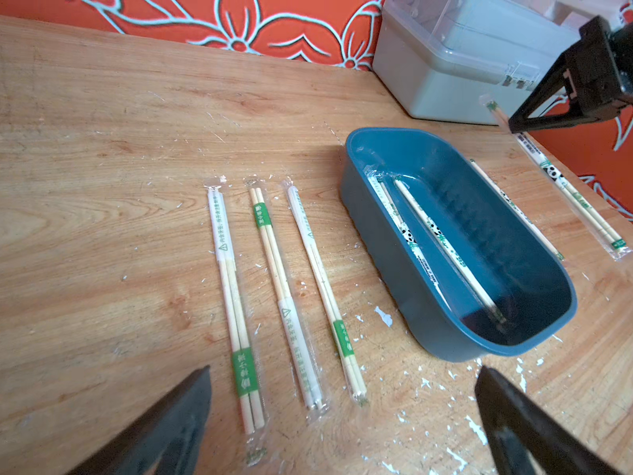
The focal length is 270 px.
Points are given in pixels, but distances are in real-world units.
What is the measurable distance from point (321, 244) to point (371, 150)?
0.13 metres

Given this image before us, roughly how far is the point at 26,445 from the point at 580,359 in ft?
1.43

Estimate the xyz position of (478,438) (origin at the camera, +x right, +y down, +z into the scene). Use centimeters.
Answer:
(12.4, 14.3, 19.5)

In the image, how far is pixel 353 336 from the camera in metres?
0.22

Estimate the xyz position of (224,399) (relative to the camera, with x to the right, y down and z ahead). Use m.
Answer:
(-0.058, 0.097, 0.179)

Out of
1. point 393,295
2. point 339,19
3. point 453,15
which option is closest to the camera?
point 393,295

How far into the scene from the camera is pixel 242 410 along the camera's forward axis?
177 millimetres

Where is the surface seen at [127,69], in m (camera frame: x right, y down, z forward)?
(-0.241, -0.203, 0.362)

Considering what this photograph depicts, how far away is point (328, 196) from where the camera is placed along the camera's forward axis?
0.31m

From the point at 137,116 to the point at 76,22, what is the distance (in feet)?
0.68

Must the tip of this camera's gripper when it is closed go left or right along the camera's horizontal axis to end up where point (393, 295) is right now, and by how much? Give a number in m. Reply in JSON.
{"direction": "right", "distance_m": 0.062}

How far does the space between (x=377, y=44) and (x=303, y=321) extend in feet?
1.84

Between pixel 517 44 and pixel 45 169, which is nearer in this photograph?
pixel 45 169

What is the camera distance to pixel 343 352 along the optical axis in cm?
20.6

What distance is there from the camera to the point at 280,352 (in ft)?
0.66

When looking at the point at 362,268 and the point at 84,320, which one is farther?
the point at 362,268

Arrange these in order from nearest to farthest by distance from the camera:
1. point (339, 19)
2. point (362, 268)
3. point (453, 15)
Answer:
point (362, 268)
point (453, 15)
point (339, 19)

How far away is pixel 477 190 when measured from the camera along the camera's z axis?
0.968ft

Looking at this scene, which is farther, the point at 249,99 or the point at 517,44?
the point at 517,44

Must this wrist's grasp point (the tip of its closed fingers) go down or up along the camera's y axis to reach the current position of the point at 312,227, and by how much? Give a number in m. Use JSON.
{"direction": "up", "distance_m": 0.058}

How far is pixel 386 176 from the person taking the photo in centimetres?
34.5

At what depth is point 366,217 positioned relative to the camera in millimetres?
253

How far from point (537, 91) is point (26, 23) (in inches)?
24.85

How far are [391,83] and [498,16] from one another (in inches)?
7.51

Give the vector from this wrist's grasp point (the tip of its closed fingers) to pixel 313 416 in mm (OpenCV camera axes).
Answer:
(-10, 65, 87)

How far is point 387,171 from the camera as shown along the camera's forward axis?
343 mm

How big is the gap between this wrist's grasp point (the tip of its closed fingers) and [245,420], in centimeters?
11.1
